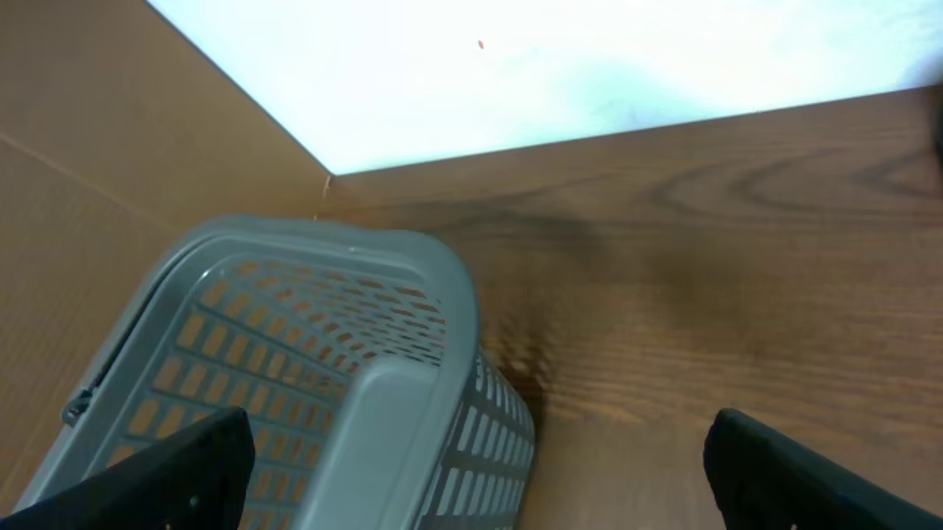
what's the forward distance to the grey basket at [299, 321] from the fingertips along the gripper's axis
Give it in cm. Round it. Digits only.
Answer:
33
For the grey basket, what's the left/right correction for the gripper in cm? Round it.
Answer:
17 to the left
